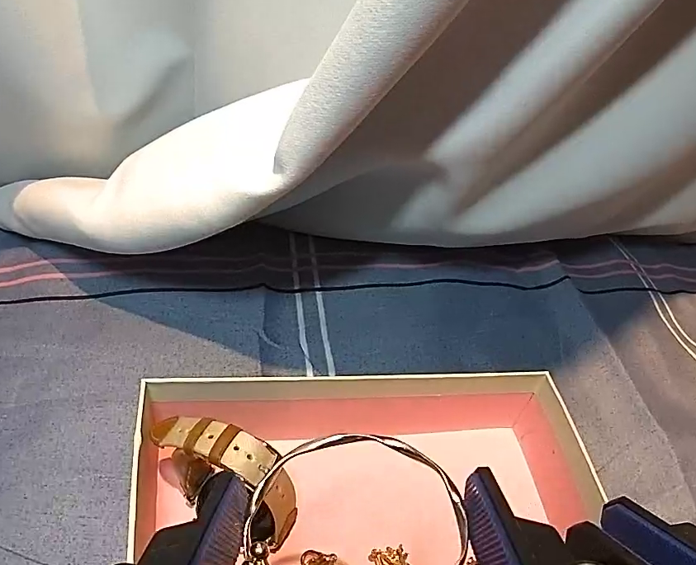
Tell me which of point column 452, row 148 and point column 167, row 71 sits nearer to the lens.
Point column 452, row 148.
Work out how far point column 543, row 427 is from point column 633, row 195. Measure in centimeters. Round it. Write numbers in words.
Twenty-one centimetres.
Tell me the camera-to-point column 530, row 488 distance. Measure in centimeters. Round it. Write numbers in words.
Twenty-four centimetres.
